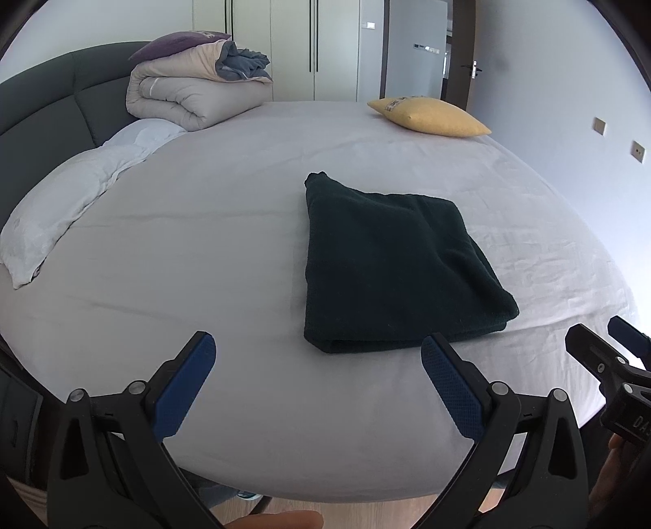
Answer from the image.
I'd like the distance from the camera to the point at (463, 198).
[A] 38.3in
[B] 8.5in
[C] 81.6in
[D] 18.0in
D
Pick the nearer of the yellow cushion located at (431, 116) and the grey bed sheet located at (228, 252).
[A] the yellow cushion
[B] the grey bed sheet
B
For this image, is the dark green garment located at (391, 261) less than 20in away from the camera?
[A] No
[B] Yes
B
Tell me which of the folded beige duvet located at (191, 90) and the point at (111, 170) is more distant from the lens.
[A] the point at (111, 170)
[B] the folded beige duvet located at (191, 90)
B
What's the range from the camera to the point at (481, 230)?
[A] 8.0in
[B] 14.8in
B
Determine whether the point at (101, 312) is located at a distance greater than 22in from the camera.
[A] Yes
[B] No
B
